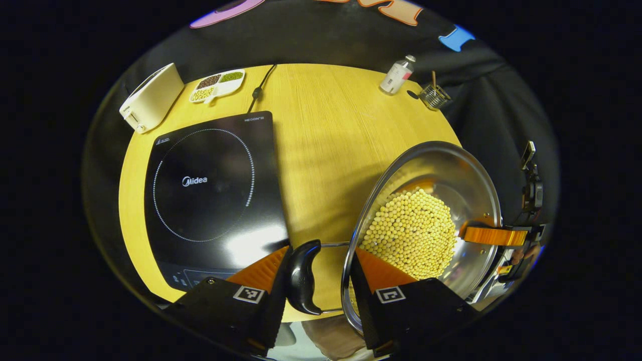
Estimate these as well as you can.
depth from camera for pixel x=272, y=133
24.2 cm.
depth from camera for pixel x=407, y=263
16.6 cm.
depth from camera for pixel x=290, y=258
11.9 cm.
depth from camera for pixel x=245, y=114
24.3 cm.
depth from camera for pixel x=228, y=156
21.3 cm.
